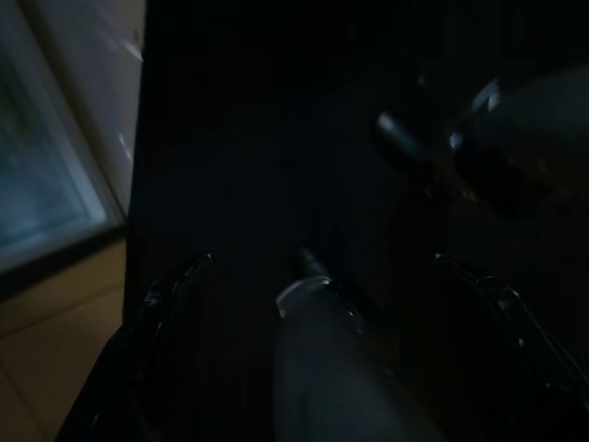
Question: Tell me whether the surface at <496, 316> is closer to the camera than the surface at <356, 391>.
Answer: Yes.

Question: Identify whichever of the surface at <187, 302> and the surface at <86, 180> lies farther from the camera. Reply in plain English.
Answer: I'd go with the surface at <86, 180>.

Question: Need the closer of the surface at <90, 78> and the surface at <323, 289> to the camera. Reply in plain English.
Answer: The surface at <323, 289>, it seems.

Question: Depth to the surface at <199, 308>, please. I need it in metres. A rough figure will do. Reply in plain English.
Answer: It's about 0.10 metres away.

Question: How far is the surface at <90, 78> from the surface at <323, 289> in metres? A rough figure will do. Reply in plain English.
Answer: Around 0.47 metres.

Question: Estimate the true distance between the surface at <187, 302> and the surface at <356, 391>. I need it in metres. A rough figure will do. Reply in plain English.
Answer: 0.08 metres

